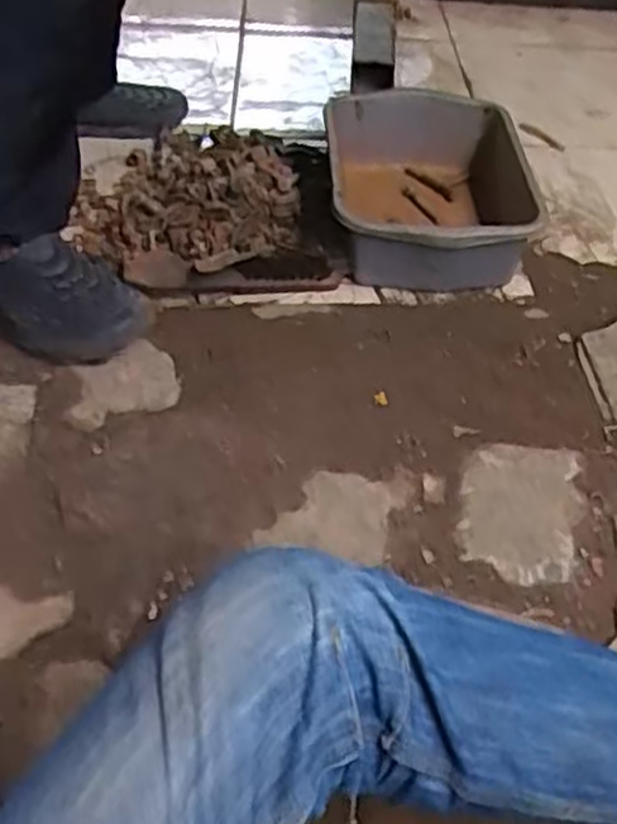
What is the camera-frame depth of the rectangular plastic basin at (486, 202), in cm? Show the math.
Opposite edges: (332, 195), (542, 195)
Real size parallel to the image plane ~ 28.2 cm
Size in pixels = 542 - 332 = 210 px
Focal length ~ 880 px
Distance from the camera = focal length * real size / size in pixels = 880 * 28.2 / 210 = 118.2 cm
